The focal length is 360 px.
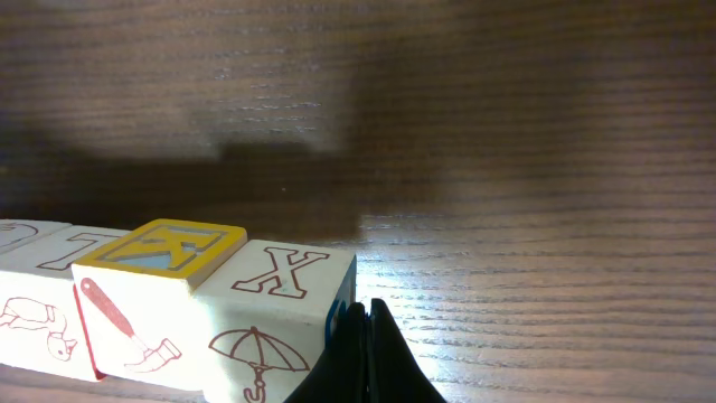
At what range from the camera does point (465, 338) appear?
0.13 meters

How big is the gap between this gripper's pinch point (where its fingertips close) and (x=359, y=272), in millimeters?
37

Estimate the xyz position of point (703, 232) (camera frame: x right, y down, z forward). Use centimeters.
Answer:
(11.4, 1.1, 11.8)

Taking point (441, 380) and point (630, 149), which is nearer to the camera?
point (630, 149)

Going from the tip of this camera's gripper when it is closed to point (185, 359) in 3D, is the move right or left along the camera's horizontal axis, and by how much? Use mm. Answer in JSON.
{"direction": "left", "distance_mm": 41}

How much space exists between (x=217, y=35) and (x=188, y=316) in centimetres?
8.9

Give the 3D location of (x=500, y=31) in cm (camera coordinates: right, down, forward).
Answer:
(4.5, -5.2, 11.2)

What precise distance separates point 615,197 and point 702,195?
26 mm

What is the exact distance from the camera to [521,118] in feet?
0.38

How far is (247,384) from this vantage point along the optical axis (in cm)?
8.6

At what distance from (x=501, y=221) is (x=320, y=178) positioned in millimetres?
63

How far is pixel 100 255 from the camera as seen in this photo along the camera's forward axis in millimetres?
88

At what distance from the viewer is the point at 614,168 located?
0.12 metres

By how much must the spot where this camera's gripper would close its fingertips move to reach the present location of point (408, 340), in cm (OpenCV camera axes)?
(2.0, 1.7, 3.9)

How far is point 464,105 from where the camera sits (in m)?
0.12

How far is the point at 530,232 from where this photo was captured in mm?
123

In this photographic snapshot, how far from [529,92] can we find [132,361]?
0.447 feet

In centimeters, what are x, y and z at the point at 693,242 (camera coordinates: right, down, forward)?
(11.1, 1.4, 11.8)

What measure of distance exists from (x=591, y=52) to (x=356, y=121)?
75 mm

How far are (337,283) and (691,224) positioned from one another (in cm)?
11.9

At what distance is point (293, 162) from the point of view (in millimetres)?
125

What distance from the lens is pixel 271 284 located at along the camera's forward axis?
0.278 ft

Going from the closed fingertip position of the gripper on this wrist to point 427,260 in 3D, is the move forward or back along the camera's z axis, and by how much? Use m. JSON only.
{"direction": "forward", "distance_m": 0.033}
